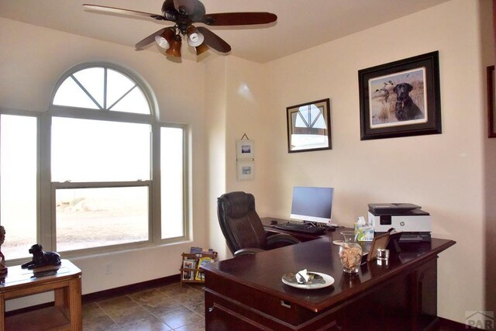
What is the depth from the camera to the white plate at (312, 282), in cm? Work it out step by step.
Edge pixels: (281, 280), (334, 280)
Real span parallel to the image plane: about 26.1 cm
Span in pixels = 334 - 281 = 53 px
Focal length: about 330 px
Depth = focal length * real span / span in pixels = 330 * 26.1 / 53 = 162.5 cm
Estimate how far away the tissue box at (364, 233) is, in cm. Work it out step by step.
Edge pixels: (355, 231), (374, 231)
Real span parallel to the image plane: about 13.4 cm
Span in pixels = 374 - 355 = 19 px
Depth = focal length * real span / span in pixels = 330 * 13.4 / 19 = 232.7 cm
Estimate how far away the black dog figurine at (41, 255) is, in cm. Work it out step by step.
Edge pixels: (21, 265), (61, 260)
Real span parallel to the image plane: about 33.2 cm
Span in pixels = sqrt((61 - 21)^2 + (265 - 260)^2) = 40 px
Depth = focal length * real span / span in pixels = 330 * 33.2 / 40 = 273.9 cm
